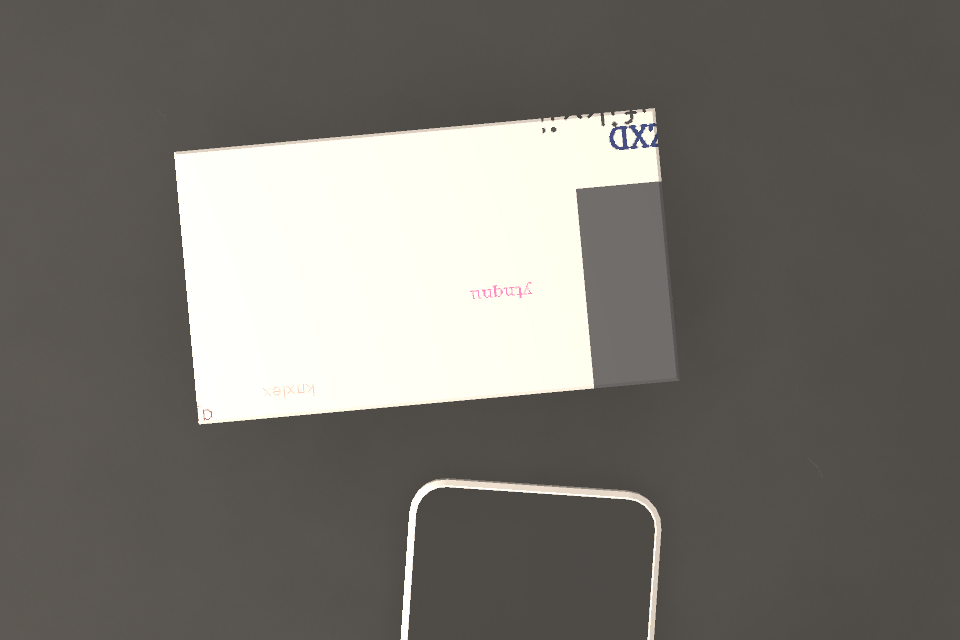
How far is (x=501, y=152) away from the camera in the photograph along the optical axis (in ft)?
1.461

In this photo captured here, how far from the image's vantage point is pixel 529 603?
516 millimetres

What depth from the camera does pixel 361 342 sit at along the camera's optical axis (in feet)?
1.461

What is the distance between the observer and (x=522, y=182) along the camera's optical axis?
1.461 ft

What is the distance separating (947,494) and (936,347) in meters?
0.043

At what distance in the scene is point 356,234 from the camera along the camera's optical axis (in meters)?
0.445

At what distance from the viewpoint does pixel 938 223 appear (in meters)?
0.524

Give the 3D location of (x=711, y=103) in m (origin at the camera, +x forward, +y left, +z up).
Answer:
(0.524, -0.067, 0.063)

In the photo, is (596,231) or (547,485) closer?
(596,231)

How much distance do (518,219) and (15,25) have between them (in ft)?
0.577

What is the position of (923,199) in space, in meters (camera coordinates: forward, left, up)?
(0.524, -0.129, 0.035)

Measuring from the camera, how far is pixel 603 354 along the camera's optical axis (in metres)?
0.445

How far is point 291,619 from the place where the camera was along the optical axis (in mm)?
524

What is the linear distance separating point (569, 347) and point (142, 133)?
157 mm

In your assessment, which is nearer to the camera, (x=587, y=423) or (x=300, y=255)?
(x=300, y=255)

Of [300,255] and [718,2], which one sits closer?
[300,255]

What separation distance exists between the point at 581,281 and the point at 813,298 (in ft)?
0.351
